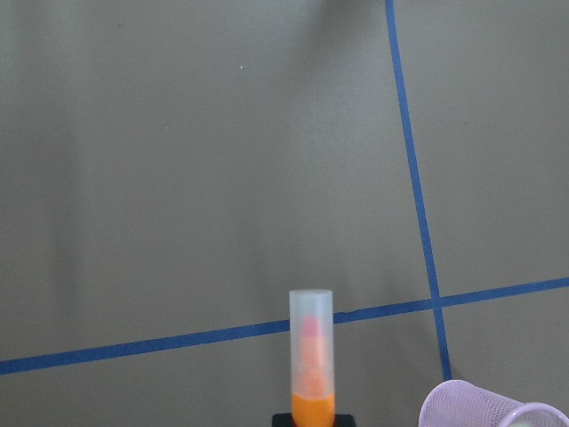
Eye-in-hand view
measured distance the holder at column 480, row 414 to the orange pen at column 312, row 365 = 25.5 cm
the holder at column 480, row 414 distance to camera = 33.6 cm
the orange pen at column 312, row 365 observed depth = 15.8 cm
